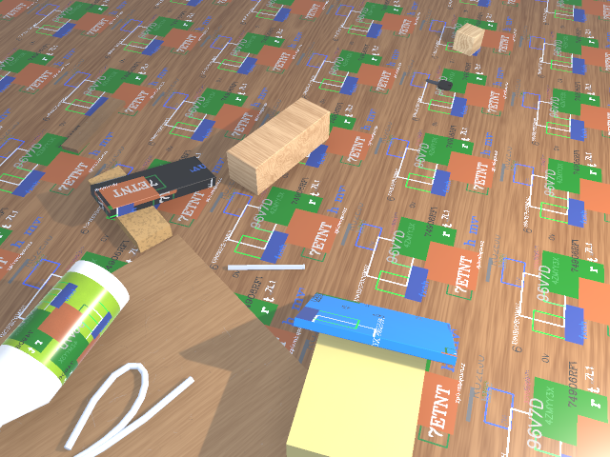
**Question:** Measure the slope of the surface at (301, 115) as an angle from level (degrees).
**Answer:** ~0 deg

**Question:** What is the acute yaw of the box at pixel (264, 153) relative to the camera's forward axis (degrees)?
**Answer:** ~39 deg

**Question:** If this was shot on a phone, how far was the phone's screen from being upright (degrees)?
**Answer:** ~49 deg

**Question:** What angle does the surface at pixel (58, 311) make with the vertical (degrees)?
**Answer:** ~79 deg

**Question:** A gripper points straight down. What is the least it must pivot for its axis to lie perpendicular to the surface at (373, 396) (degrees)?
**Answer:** ~0 deg

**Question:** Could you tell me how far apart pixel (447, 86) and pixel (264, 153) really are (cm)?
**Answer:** ~32.7 centimetres

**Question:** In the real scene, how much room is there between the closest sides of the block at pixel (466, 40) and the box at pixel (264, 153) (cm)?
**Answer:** ~29.9 centimetres

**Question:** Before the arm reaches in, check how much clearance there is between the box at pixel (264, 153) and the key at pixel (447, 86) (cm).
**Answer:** ~19.7 centimetres

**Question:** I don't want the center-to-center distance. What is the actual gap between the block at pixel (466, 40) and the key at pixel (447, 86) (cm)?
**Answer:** ~8.4 centimetres

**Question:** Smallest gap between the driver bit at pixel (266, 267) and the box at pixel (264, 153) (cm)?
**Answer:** ~10.7 centimetres

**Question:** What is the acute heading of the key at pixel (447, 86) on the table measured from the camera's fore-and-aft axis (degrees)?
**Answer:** ~64 deg

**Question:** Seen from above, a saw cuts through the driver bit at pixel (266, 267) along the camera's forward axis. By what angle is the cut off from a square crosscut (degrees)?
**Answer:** ~1 deg

